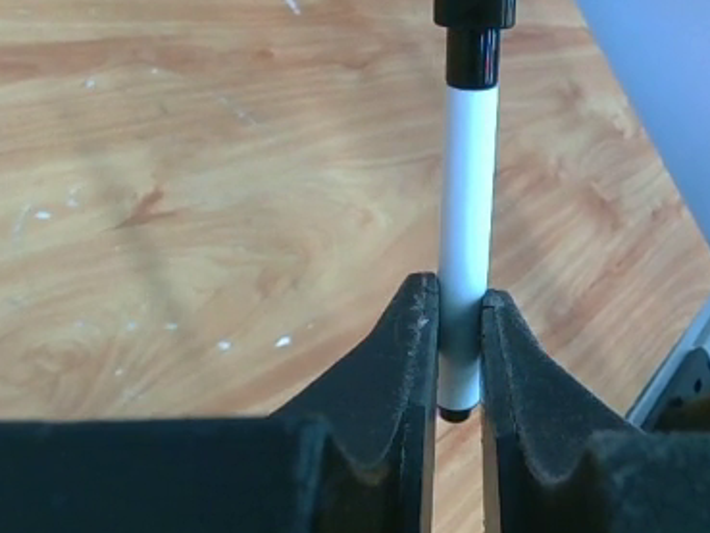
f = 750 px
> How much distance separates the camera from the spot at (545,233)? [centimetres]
46.3 cm
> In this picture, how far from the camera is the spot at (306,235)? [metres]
0.331 m
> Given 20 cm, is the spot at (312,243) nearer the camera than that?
no
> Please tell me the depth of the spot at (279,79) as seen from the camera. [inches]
14.0 in
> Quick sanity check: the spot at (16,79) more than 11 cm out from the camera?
yes
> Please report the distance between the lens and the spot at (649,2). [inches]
26.0 in
